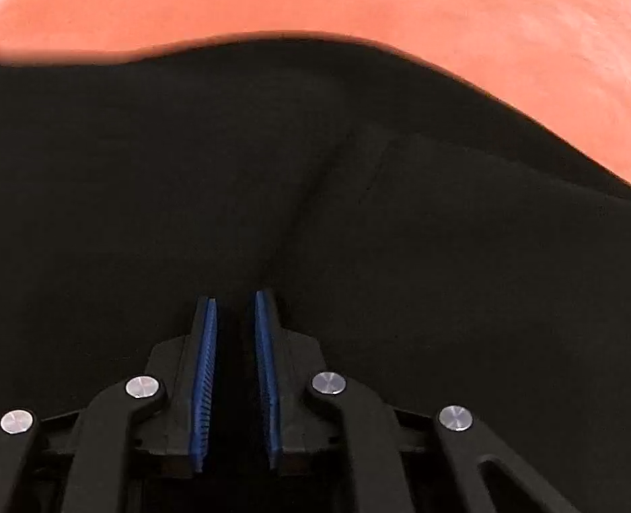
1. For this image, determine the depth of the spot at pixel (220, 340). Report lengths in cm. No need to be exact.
~11 centimetres
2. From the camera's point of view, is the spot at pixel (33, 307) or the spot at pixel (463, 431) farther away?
the spot at pixel (33, 307)
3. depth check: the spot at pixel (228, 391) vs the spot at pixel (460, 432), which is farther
the spot at pixel (228, 391)
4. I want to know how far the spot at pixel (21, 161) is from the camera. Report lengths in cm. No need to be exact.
~15 centimetres
